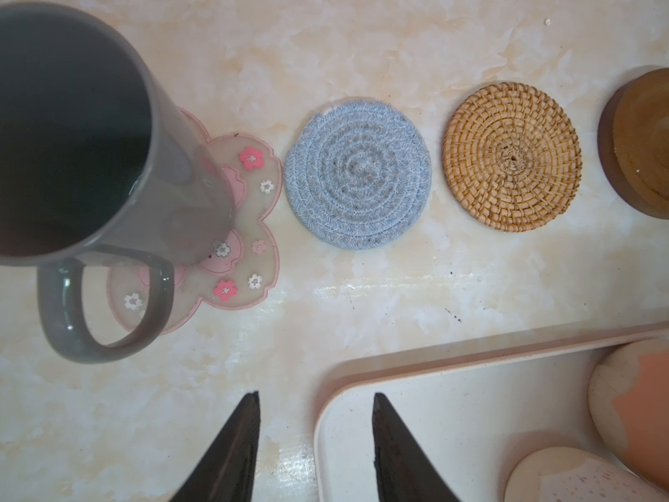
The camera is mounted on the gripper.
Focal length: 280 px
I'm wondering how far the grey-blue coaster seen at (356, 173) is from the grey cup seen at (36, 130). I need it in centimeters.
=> 17.3 cm
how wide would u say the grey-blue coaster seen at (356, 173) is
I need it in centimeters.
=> 10.4 cm
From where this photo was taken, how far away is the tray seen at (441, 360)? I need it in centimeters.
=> 20.2 cm
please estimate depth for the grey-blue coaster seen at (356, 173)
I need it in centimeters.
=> 20.5 cm
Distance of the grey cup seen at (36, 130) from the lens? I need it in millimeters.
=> 123 mm
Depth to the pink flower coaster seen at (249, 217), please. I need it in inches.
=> 8.1 in
